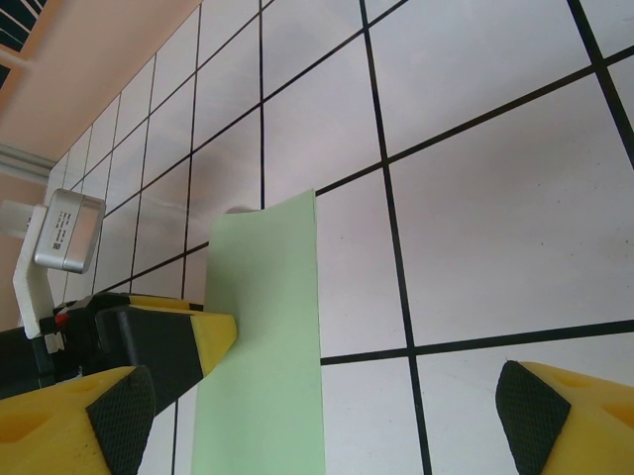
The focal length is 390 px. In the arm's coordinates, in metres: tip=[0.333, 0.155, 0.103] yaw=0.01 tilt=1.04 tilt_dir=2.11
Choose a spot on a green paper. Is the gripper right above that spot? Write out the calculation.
Green paper: at (259, 403)
Spot straight below the gripper: (476, 386)
Gap right in the picture ≈ -0.132 m
Gap up in the picture ≈ -0.006 m
Picture right, in the arm's axes = (cos(yaw), sin(yaw)) = (cos(0.01), sin(0.01)) = (1.000, 0.010)
Picture up, in the arm's axes = (-sin(yaw), cos(yaw)) = (-0.010, 1.000)
Move = gap right · picture right + gap up · picture up = -0.132 · (1.000, 0.010) + (-0.006) · (-0.010, 1.000) = (-0.132, -0.007) m
New position = tip + move = (0.333, 0.155) + (-0.132, -0.007) = (0.201, 0.148) m
Distance to move = √((-0.132)² + (-0.007)²) = 0.132 m
Lined up (within 0.02 m)? 0.132 ≥ 0.02, so no
